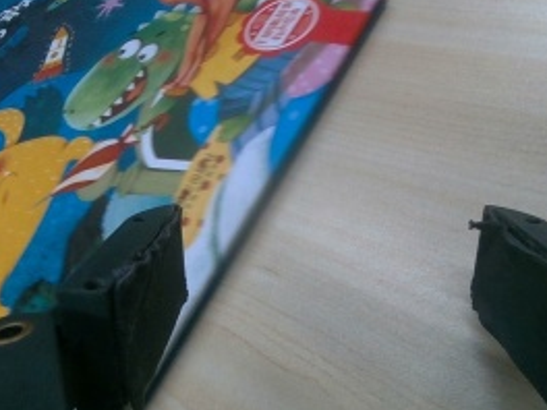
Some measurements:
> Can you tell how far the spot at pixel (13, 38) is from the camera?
27.2 centimeters
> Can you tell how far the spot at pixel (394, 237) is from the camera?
12.7 centimeters
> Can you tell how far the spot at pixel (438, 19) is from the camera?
16.3 centimeters
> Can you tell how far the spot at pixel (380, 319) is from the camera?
11.7 centimeters
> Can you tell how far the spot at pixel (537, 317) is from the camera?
7.2 centimeters
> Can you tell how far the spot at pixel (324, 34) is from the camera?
17.8 centimeters
